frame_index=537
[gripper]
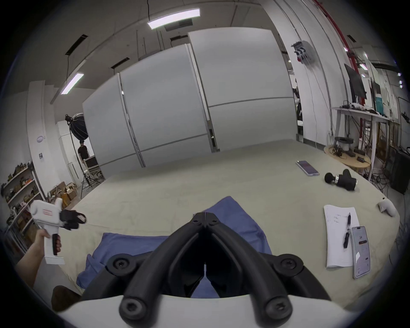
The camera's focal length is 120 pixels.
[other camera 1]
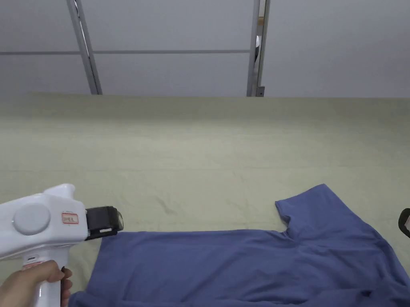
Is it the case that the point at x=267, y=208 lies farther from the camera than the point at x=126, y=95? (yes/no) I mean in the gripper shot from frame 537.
No.
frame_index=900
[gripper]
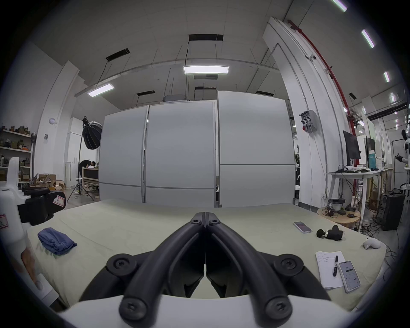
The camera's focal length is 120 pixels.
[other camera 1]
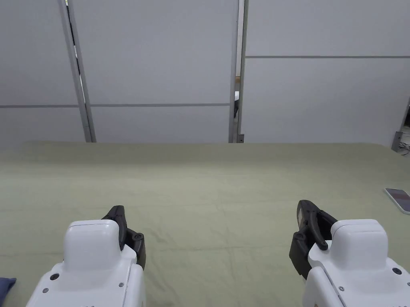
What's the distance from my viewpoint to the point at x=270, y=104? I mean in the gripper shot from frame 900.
1.602 meters.
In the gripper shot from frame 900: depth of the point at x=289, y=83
2.070 meters.
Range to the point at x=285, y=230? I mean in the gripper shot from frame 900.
0.548 meters.
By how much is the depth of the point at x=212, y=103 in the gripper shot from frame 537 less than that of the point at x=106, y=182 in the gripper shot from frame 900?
0.286 meters.
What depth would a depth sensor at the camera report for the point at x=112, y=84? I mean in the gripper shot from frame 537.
1.146 meters.
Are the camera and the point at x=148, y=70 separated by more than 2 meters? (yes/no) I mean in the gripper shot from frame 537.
No.
